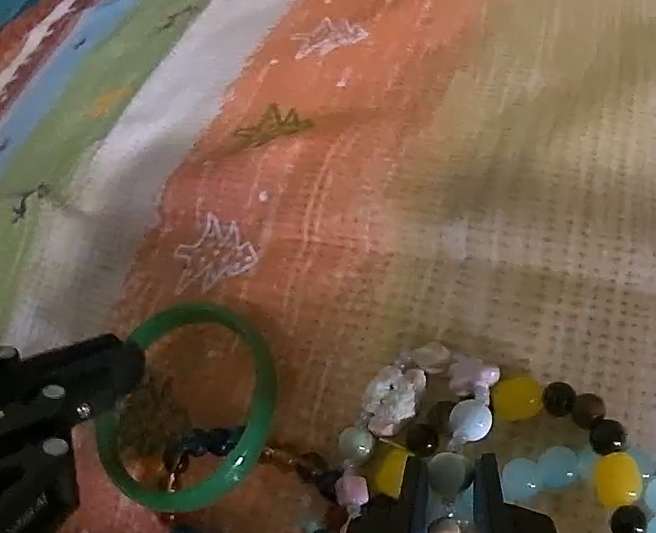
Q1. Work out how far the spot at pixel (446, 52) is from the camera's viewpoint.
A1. 222 millimeters.

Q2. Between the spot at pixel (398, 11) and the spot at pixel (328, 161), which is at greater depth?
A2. The spot at pixel (398, 11).

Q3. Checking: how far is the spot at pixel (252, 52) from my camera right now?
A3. 267 millimeters.

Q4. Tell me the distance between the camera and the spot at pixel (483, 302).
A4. 154 millimeters.

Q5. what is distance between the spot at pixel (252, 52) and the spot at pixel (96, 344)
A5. 176 millimeters.

